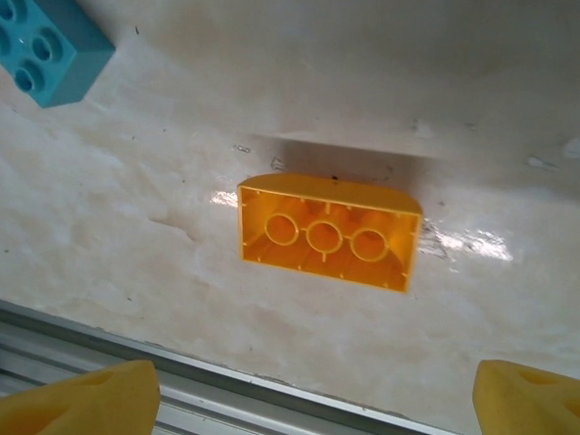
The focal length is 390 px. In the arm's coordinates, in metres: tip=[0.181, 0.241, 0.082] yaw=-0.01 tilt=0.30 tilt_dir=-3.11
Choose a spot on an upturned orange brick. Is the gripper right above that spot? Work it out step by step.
Upturned orange brick: pixel (328, 233)
Where the gripper would land: (358, 271)
Gap right in the picture ≈ -0.012 m
Gap up in the picture ≈ 0.011 m
Picture right, in the arm's axes = (cos(yaw), sin(yaw)) = (cos(-0.01), sin(-0.01)) = (1.000, -0.010)
Picture up, in the arm's axes = (-sin(yaw), cos(yaw)) = (0.010, 1.000)
Move = gap right × picture right + gap up × picture up = -0.012 × (1.000, -0.010) + 0.011 × (0.010, 1.000) = (-0.012, 0.011) m
Goal = tip + move = (0.181, 0.241) + (-0.012, 0.011) = (0.169, 0.252) m
Length of the move = √((-0.012)² + 0.011²) = 0.016 m
Lined up (within 0.02 m)? 0.016 < 0.02, so yes
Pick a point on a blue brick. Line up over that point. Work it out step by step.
Blue brick: pixel (44, 43)
Where the gripper would land: (358, 271)
Gap right in the picture ≈ -0.116 m
Gap up in the picture ≈ 0.074 m
Picture right, in the arm's axes = (cos(yaw), sin(yaw)) = (cos(-0.01), sin(-0.01)) = (1.000, -0.010)
Picture up, in the arm's axes = (-sin(yaw), cos(yaw)) = (0.010, 1.000)
Move = gap right × picture right + gap up × picture up = -0.116 × (1.000, -0.010) + 0.074 × (0.010, 1.000) = (-0.115, 0.075) m
Goal = tip + move = (0.181, 0.241) + (-0.115, 0.075) = (0.066, 0.316) m
Length of the move = √((-0.115)² + 0.075²) = 0.137 m
Lined up before the move (within 0.02 m)? 0.137 ≥ 0.02, so no
